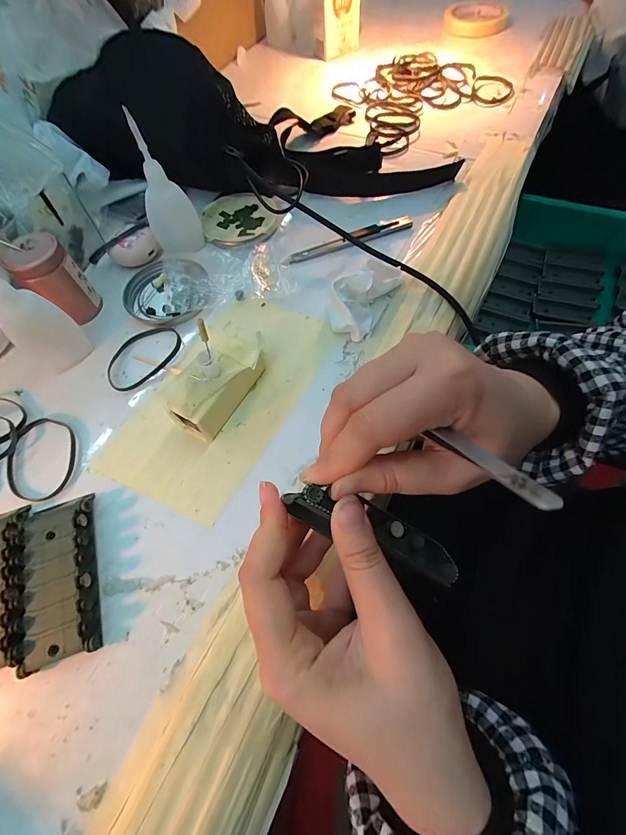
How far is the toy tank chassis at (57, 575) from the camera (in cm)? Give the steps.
Opposite edges: (43, 510), (53, 664)
Physical size ≈ 9.7 cm
Size in pixels = √((53 - 43)² + (664 - 510)²) = 154 px
Focal length ≈ 350 px
Distance from the camera = focal length × physical size / size in pixels = 350 × 9.7 / 154 = 22.0 cm
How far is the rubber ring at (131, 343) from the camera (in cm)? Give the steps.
Opposite edges: (108, 383), (176, 330)
Physical size ≈ 7.4 cm
Size in pixels = √((176 - 108)² + (383 - 330)²) = 86 px
Distance from the camera = focal length × physical size / size in pixels = 350 × 7.4 / 86 = 30.1 cm
